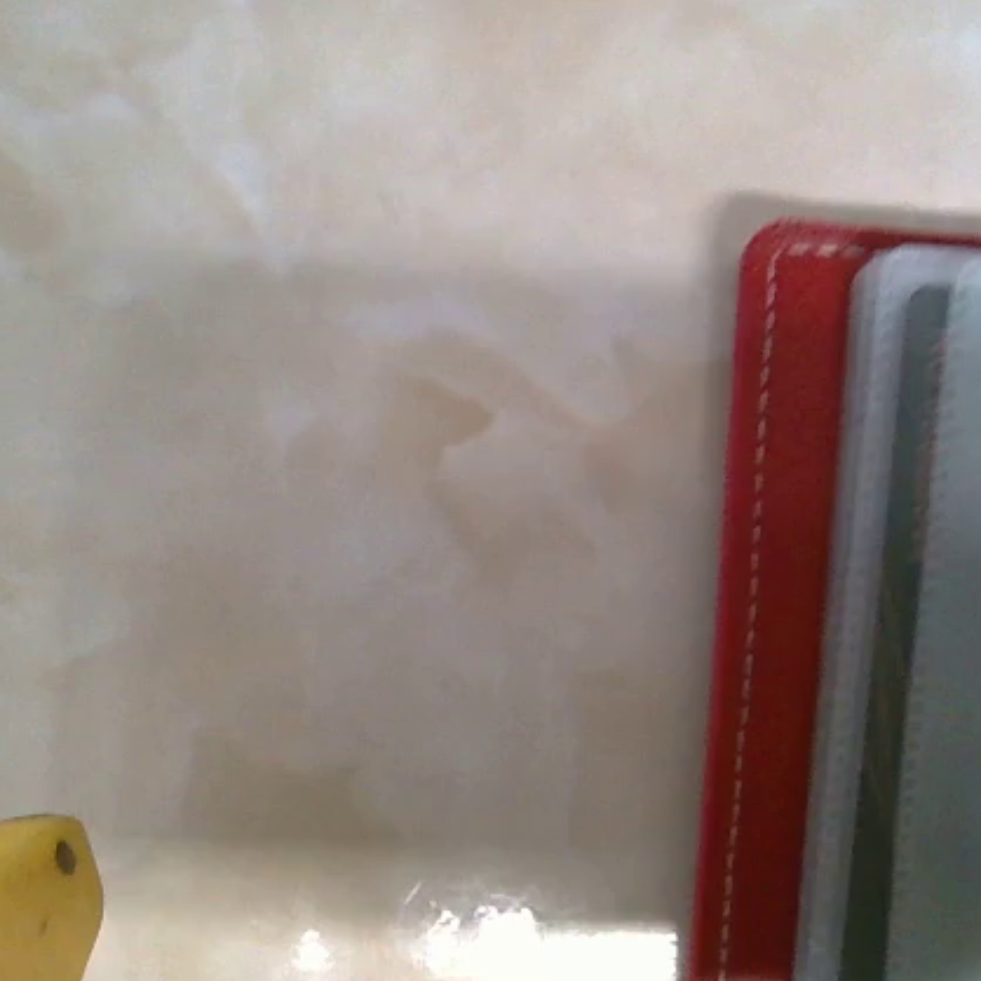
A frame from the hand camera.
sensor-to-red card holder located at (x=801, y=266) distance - 0.107 m
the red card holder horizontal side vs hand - Right
